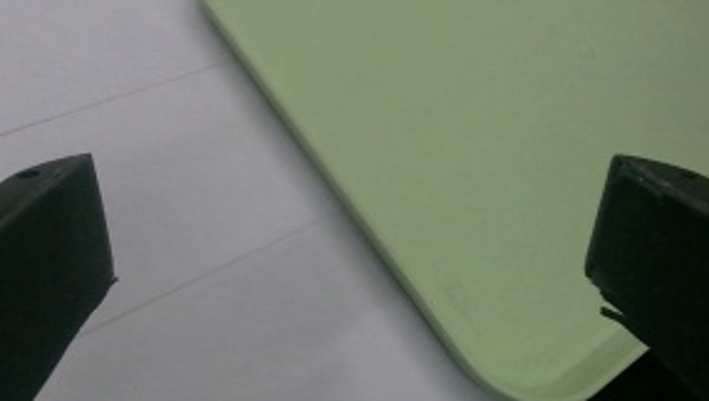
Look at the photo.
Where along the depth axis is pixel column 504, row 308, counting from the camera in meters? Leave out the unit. 0.220
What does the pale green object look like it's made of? It looks like it's made of smooth plastic.
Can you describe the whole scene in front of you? I see a pale green, flat object with a rounded corner and a raised rim lying on a light grey surface marked with thin lines. My two dark gripper fingers are at the left and right edges of the view, and there is a black area at the bottom right. Nothing is between my fingers except the view of the surface and the green object.
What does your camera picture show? It shows the corner of a pale green, tray-like object on a light grey surface, with my dark gripper fingers on either side.
